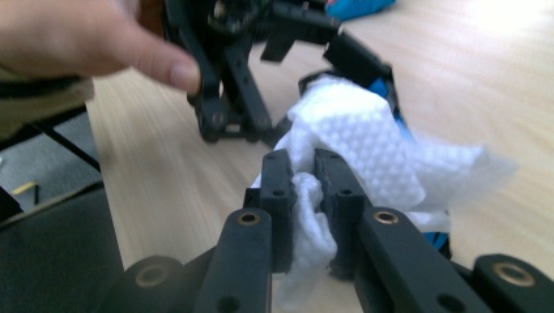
[request] Depth reading at the surface at column 153, row 206? [cm]
[reply] 20.9 centimeters
[request] Please report the distance between the lens and the surface at column 188, row 197. [cm]
[reply] 20.7 centimeters
[request] Is the surface at column 180, row 211 or is the wipe at pixel column 366, row 145 the farther one from the camera?
[reply] The surface at column 180, row 211
[request] Can you tell if the surface at column 20, row 185 is more than 260 centimeters away from the camera? Reply YES or NO.
[reply] NO
[request] The surface at column 226, row 166 or the surface at column 514, row 218, farther from camera?
[reply] The surface at column 226, row 166
[request] So how far away from us is the surface at column 482, row 235 in this picture? [cm]
[reply] 14.5 centimeters
